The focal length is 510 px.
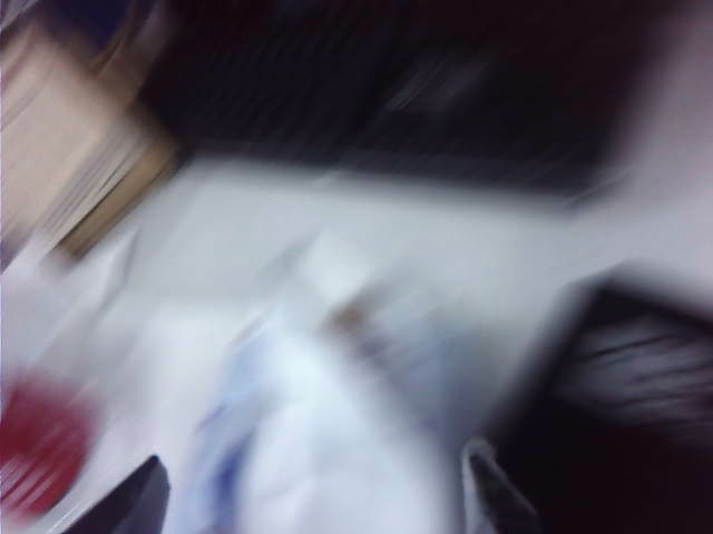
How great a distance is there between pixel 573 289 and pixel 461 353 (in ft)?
0.191

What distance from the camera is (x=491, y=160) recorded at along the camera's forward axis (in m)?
0.240

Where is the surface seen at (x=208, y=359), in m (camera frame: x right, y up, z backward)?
(-0.094, -0.057, -0.308)

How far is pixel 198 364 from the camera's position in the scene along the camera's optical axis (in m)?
0.310

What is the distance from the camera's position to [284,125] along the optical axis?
1.097ft

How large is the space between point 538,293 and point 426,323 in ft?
0.184

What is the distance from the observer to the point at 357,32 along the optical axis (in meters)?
0.334

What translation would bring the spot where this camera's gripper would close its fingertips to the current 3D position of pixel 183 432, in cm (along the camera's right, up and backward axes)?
(-9.3, -5.7, -19.2)

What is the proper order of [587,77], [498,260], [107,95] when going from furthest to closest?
[107,95] > [498,260] > [587,77]

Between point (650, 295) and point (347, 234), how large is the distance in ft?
0.545

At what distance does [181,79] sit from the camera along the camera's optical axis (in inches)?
17.33

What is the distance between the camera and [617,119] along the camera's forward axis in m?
0.219

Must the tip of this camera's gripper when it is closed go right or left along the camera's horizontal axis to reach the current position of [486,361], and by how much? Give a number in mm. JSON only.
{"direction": "right", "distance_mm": 66}

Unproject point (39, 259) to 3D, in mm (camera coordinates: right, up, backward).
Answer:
(-243, 4, -383)

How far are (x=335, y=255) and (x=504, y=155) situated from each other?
11.8cm

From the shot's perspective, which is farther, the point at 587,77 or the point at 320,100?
the point at 320,100

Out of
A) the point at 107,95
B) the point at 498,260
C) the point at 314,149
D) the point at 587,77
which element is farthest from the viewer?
the point at 107,95

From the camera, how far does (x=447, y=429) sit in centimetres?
22.4

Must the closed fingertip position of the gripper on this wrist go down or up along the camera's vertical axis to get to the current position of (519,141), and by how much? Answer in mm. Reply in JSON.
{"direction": "up", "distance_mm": 94}

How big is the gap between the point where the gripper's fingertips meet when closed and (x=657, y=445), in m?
0.151

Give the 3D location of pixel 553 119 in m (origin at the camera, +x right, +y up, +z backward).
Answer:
(0.084, 0.065, -0.225)

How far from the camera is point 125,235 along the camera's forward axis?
0.423m

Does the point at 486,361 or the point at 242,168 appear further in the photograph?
the point at 242,168

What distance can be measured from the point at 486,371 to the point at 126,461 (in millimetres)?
211

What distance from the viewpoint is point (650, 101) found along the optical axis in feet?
0.862

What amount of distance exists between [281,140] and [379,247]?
103mm

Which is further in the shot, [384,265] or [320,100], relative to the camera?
[320,100]
